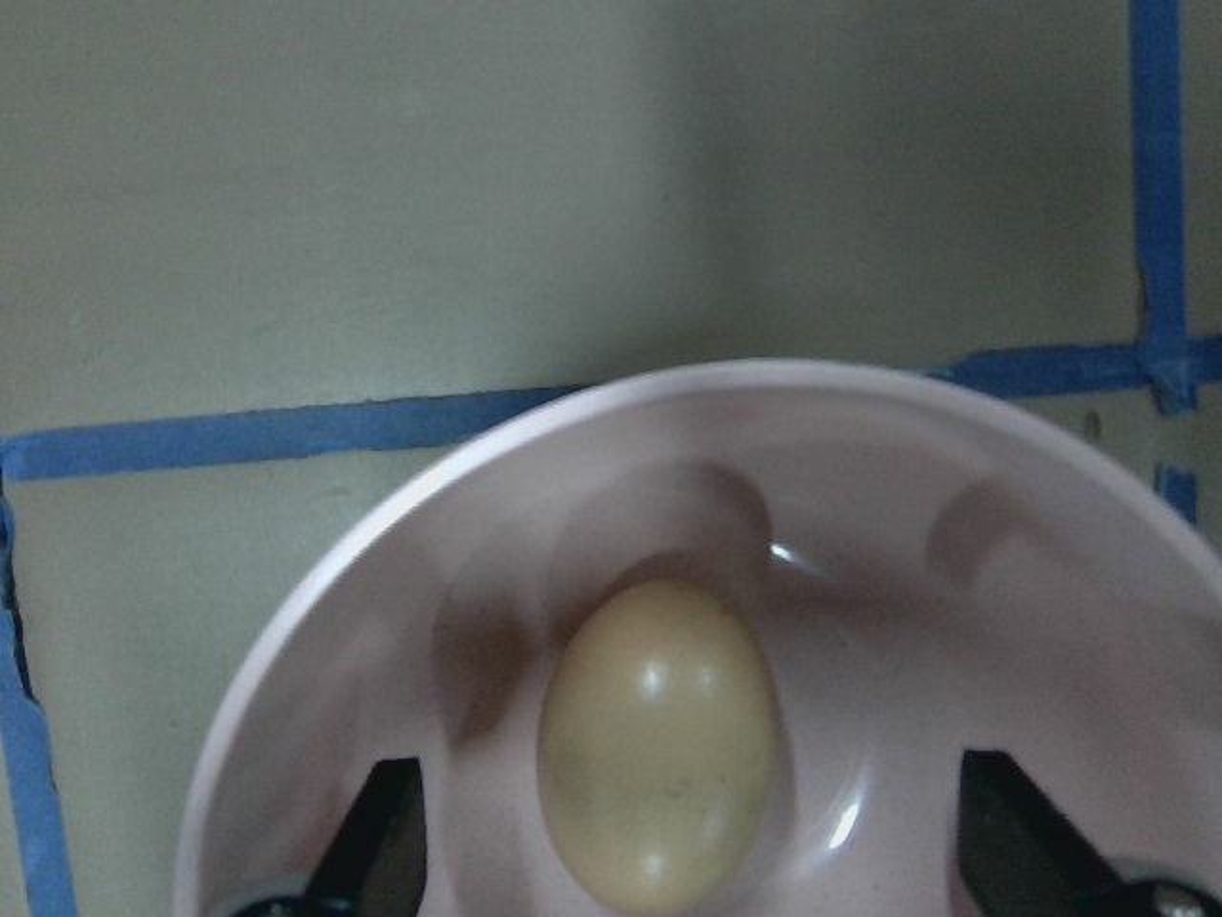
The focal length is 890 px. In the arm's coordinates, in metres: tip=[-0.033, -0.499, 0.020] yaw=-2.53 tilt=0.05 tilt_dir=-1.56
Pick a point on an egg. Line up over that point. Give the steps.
Egg: pixel (659, 725)
Where the gripper would land: (684, 779)
Error right in the picture ≈ -0.005 m
Error up in the picture ≈ 0.016 m
Picture right, in the arm's axes = (cos(yaw), sin(yaw)) = (cos(-2.53), sin(-2.53)) = (-0.819, -0.574)
Picture up, in the arm's axes = (-sin(yaw), cos(yaw)) = (0.574, -0.819)
Move = error right × picture right + error up × picture up = -0.005 × (-0.819, -0.574) + 0.016 × (0.574, -0.819) = (0.013, -0.010) m
Goal = tip + move = (-0.033, -0.499) + (0.013, -0.010) = (-0.020, -0.509) m
Distance to move = √(0.013² + (-0.010)²) = 0.016 m
Lined up before moving (within 0.02 m)? 0.016 < 0.02, so yes
